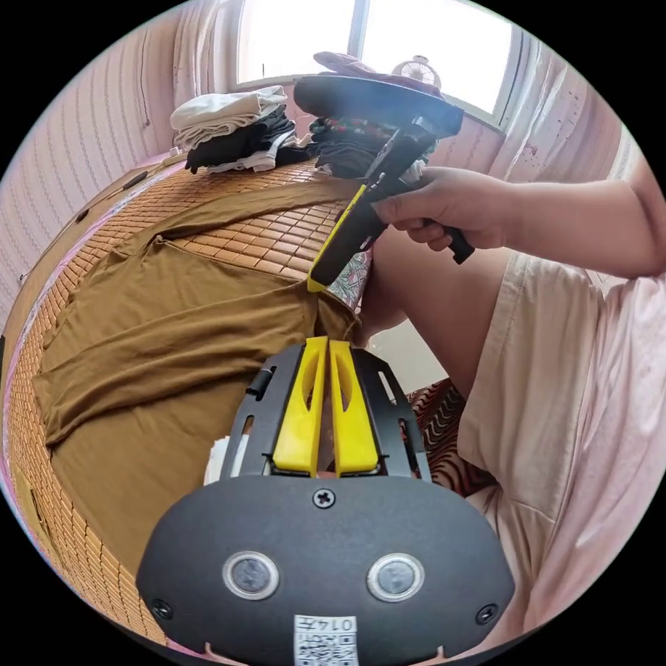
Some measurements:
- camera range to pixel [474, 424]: 0.172 m
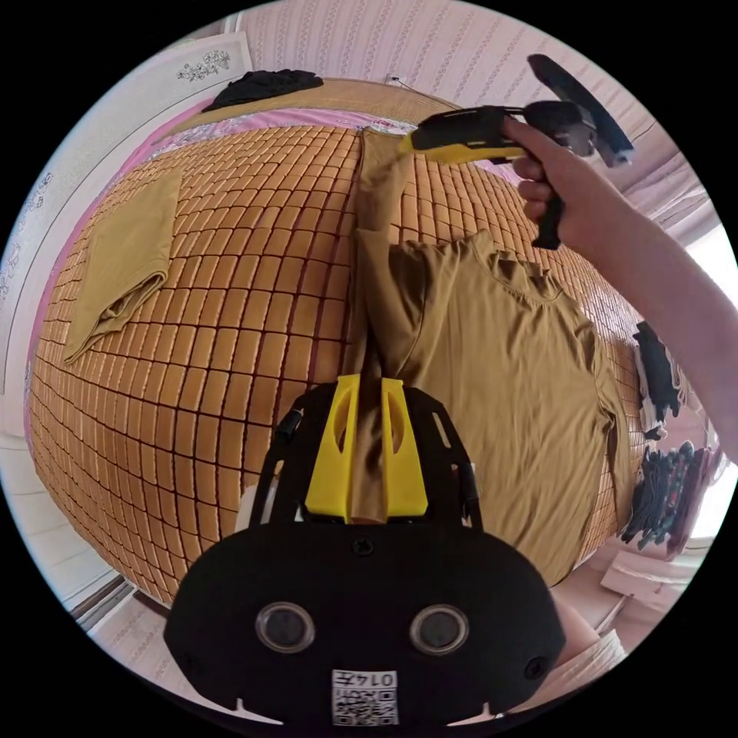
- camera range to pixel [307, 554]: 0.042 m
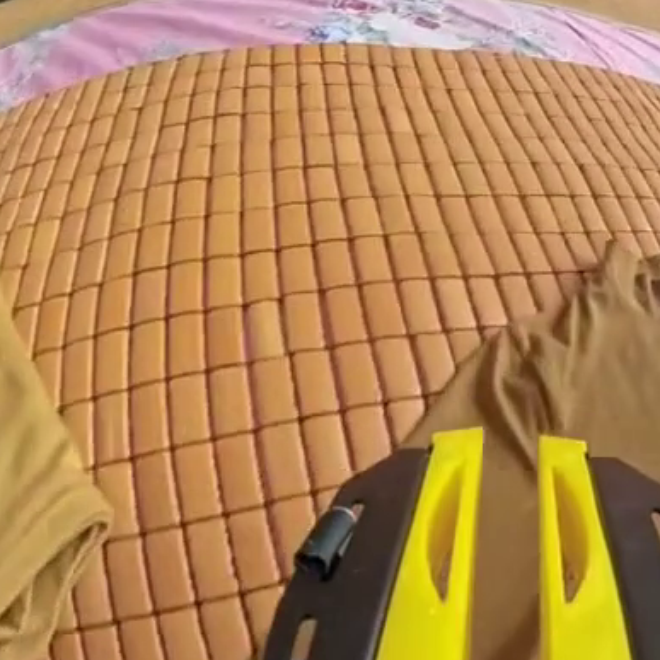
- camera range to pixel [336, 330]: 0.315 m
